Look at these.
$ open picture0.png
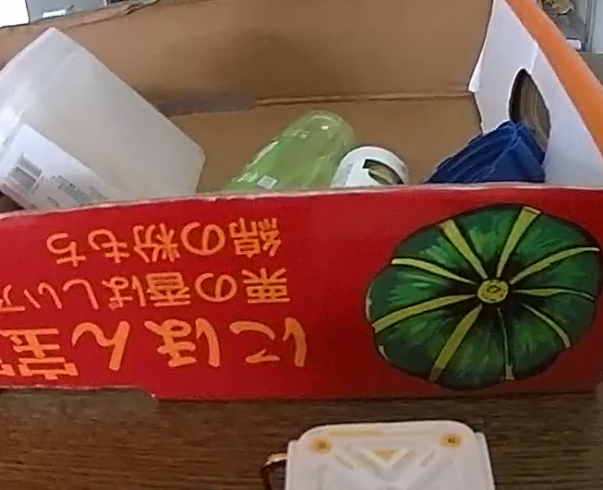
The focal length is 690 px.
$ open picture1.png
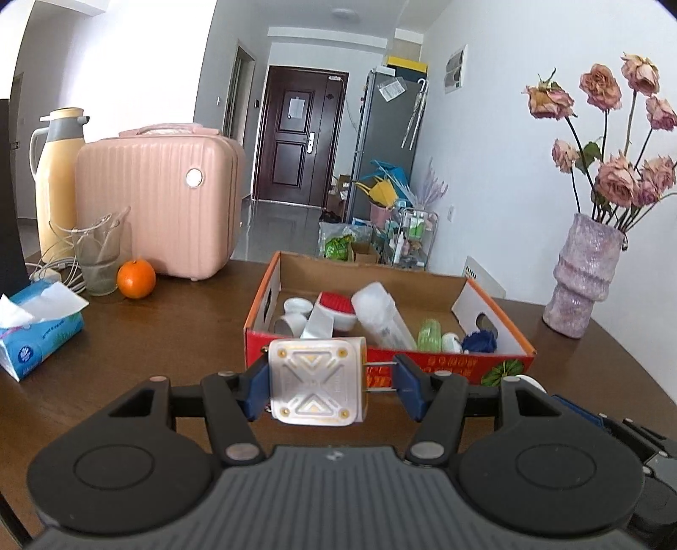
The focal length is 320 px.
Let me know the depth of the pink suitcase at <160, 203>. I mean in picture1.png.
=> 0.420 m
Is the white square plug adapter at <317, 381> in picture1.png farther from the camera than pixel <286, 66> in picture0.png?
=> no
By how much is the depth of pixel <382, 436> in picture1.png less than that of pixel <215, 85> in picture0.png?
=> 0.098 m
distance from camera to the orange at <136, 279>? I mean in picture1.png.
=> 0.395 m
